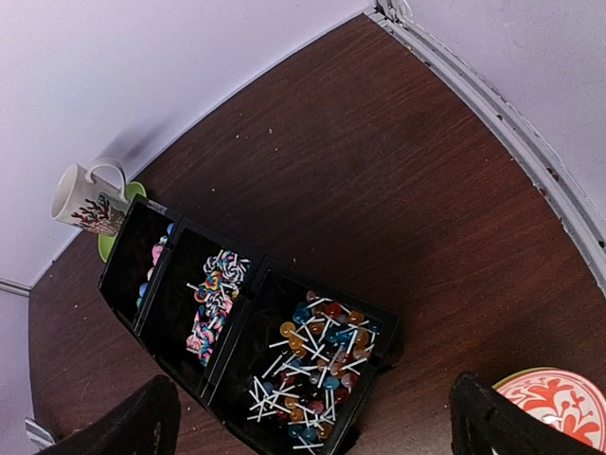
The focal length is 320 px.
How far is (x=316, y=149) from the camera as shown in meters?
0.376

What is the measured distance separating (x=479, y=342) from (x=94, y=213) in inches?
19.96

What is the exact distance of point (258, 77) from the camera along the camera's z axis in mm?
484

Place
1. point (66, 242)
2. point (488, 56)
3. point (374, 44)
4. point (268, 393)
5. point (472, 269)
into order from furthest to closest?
point (66, 242) > point (374, 44) > point (488, 56) > point (268, 393) > point (472, 269)

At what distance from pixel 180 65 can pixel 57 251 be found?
1.919 ft

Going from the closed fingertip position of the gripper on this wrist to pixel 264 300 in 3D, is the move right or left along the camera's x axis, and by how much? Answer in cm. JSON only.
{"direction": "left", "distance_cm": 3.7}

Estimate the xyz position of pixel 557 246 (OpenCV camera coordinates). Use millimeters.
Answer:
(220, 19, 224)

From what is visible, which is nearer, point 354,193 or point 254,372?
point 254,372

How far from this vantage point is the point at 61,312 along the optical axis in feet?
1.808

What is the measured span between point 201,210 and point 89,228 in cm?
19.5

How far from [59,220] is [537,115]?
64.5 cm

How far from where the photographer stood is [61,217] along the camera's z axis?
37.1 cm

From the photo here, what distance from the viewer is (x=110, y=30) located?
342 millimetres

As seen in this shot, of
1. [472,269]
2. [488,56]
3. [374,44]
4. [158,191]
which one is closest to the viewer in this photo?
[472,269]

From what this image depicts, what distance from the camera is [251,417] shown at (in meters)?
0.269

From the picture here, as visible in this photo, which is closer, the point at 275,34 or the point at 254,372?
the point at 254,372

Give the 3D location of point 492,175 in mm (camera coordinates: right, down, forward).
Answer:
(178, -48, 272)

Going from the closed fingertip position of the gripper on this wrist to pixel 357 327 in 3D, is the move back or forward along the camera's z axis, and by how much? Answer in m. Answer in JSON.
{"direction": "forward", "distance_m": 0.182}

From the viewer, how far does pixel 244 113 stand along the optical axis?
0.462 m

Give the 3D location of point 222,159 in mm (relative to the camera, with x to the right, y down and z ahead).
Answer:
(-122, -94, 445)

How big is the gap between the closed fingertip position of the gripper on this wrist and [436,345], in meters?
0.195

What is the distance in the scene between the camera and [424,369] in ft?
0.802

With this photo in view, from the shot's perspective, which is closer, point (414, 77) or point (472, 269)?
point (472, 269)

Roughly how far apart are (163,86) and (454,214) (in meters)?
0.466

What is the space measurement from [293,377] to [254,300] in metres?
0.091

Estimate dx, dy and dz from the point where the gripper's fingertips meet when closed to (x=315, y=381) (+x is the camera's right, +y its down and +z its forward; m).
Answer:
(0.006, 0.087, 0.177)

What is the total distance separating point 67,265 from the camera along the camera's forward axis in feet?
1.941
